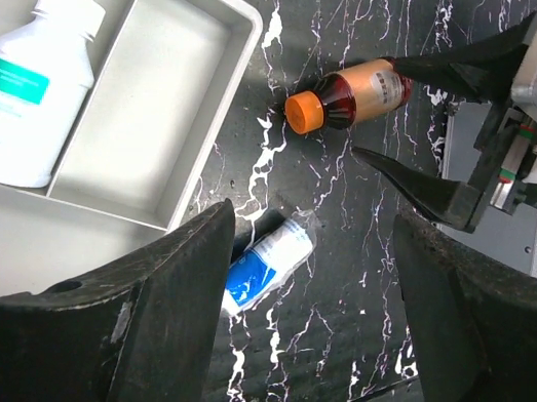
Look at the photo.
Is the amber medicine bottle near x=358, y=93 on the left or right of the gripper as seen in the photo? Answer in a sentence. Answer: That's right.
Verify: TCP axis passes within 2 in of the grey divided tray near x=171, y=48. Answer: Nope
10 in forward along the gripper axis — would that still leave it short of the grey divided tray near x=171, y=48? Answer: Nope
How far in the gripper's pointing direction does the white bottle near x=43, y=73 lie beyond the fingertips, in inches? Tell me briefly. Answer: Something like 2.7 in.
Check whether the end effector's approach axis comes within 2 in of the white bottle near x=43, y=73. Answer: Nope
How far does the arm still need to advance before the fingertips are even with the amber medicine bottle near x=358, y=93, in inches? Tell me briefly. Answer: Still 5.6 in.
